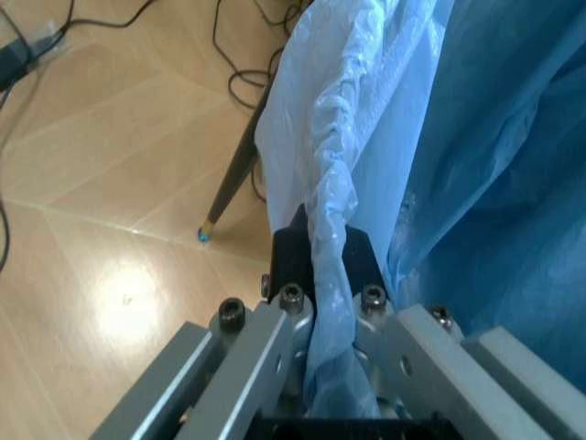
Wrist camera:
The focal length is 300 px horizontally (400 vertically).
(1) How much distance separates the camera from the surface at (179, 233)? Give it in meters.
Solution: Approx. 0.817 meters.
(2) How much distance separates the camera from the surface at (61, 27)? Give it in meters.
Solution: Approx. 0.812 meters.
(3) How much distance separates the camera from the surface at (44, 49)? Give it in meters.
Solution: Approx. 0.774 meters.
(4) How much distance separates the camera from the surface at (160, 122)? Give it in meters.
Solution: Approx. 0.865 meters.
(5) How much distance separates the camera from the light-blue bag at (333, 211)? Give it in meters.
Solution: Approx. 0.104 meters.
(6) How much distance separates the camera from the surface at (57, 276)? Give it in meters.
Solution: Approx. 0.684 meters.
